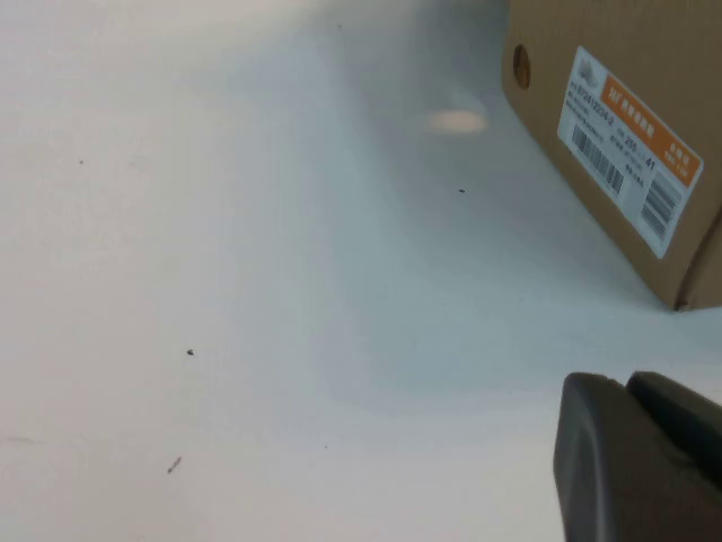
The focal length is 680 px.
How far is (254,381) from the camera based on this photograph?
0.263 m

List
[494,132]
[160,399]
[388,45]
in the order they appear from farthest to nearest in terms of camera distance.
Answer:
[388,45], [494,132], [160,399]

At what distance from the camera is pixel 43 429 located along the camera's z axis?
243mm

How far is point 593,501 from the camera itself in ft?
0.241

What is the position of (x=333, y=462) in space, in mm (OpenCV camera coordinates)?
(-8, 61, 238)

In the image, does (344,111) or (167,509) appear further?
(344,111)

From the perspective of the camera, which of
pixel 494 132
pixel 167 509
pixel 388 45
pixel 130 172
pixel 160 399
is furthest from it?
pixel 388 45

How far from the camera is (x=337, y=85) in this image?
44.3cm

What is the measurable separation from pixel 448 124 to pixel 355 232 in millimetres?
120

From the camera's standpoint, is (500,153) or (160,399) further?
(500,153)

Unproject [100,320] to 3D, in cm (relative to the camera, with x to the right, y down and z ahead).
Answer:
(-10.5, 1.4, 28.3)

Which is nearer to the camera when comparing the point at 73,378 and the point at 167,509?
the point at 167,509

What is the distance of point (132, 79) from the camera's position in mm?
436

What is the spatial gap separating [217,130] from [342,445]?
0.224m

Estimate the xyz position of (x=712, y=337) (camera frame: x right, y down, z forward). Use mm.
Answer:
(149, 21, 291)

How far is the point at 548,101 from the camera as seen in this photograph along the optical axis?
0.378 meters

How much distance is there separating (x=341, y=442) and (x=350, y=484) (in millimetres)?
17

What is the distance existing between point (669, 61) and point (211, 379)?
0.218 meters

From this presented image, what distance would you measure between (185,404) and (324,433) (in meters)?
0.053

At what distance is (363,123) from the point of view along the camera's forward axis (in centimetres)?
41.0

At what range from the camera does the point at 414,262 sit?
31.8 centimetres

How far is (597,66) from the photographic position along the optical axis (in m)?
0.325

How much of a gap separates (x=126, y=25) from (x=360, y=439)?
1.257ft
